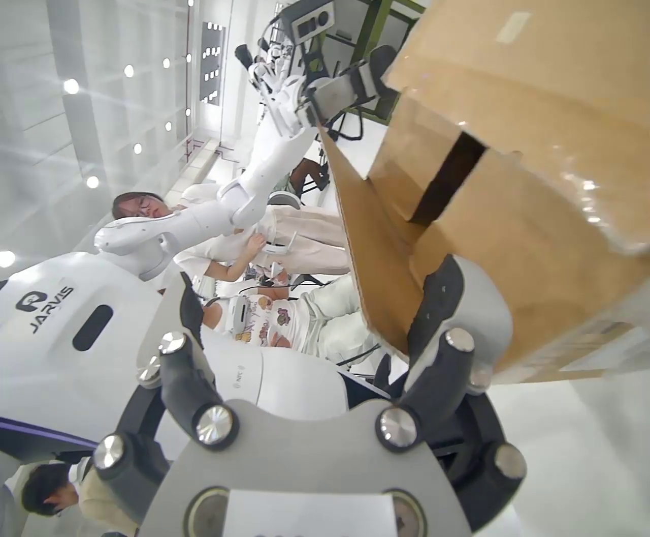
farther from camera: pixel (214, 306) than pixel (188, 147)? nope
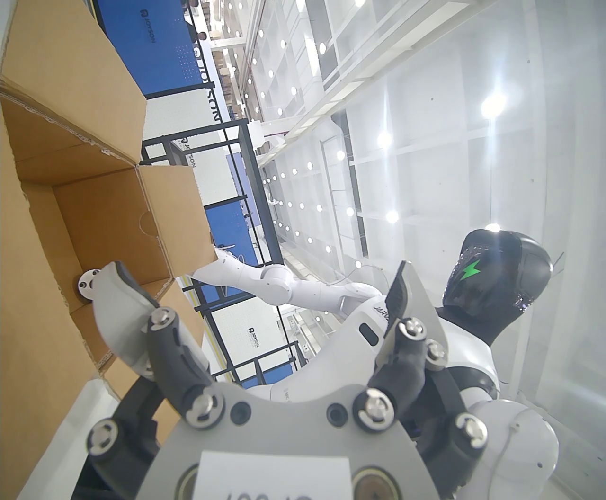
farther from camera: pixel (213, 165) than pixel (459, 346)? yep
